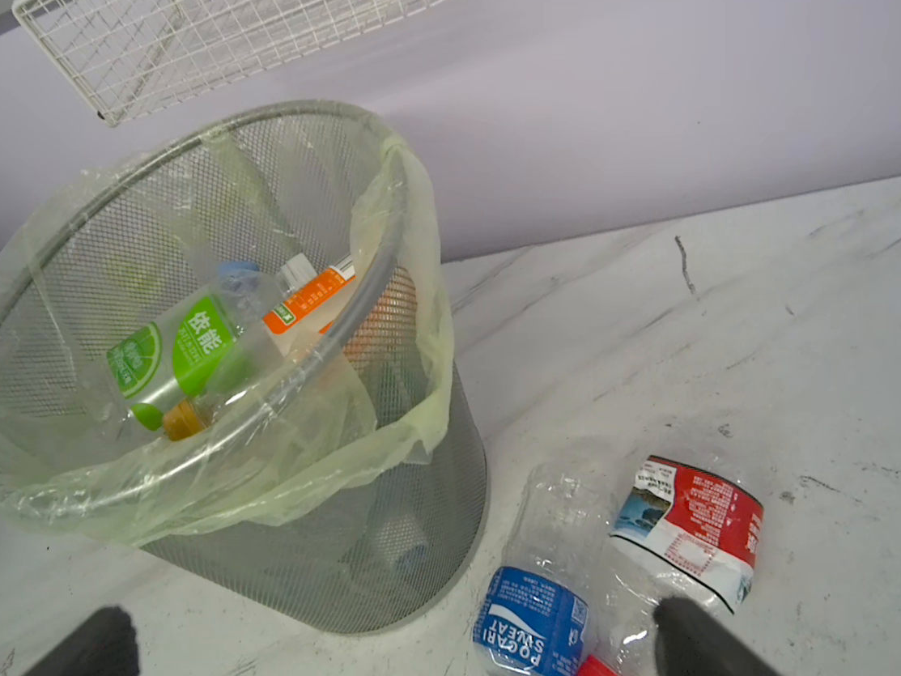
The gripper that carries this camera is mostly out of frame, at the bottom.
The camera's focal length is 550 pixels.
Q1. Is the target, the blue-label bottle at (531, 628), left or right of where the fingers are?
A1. Right.

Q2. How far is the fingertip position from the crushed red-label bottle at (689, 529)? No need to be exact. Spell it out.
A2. Three hundred twenty-five millimetres.

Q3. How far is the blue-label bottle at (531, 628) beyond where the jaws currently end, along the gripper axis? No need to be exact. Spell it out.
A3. One hundred fifty-two millimetres.

